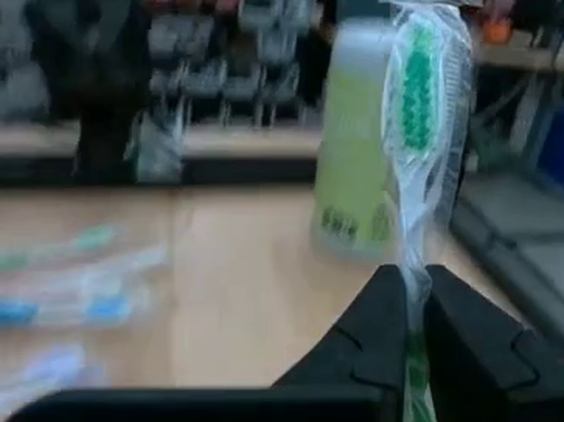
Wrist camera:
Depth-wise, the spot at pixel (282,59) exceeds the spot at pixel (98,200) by 159.4cm.
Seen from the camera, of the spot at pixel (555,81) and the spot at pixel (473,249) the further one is the spot at pixel (555,81).
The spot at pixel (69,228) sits 50.5cm from the camera.
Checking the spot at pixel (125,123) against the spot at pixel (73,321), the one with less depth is the spot at pixel (73,321).
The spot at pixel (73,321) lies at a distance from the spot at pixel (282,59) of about 190.9cm.
